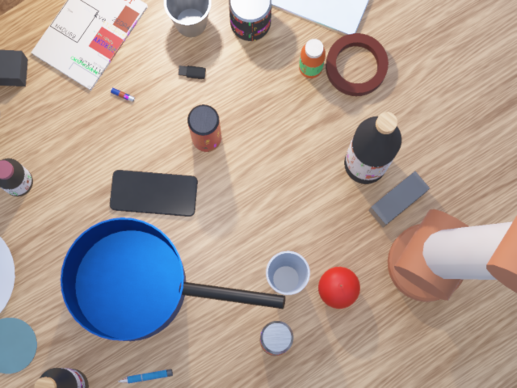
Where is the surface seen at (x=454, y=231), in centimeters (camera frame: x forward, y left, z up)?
(155.1, -29.1, -5.6)

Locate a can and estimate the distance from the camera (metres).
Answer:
(250, 18), 1.773 metres

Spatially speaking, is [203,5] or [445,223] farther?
[203,5]

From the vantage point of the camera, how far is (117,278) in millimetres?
1800

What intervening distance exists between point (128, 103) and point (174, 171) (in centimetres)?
15.0

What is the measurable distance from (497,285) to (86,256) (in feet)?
2.34

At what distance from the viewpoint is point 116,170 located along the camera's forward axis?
183.0 cm

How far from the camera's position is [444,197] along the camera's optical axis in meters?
1.83

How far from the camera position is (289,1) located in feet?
6.17

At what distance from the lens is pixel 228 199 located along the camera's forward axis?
6.003 feet

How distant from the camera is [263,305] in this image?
1.66 metres

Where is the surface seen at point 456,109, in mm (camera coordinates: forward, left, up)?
(1860, -354, 151)

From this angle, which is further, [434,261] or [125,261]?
[125,261]

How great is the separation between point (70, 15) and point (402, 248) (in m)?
0.72

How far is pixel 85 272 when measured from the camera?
1.80 m

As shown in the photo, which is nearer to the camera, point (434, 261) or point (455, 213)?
point (434, 261)

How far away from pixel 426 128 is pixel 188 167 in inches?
16.89

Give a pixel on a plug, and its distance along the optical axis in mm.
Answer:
[192,72], 1856 mm

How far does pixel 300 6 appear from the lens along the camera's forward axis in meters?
1.88
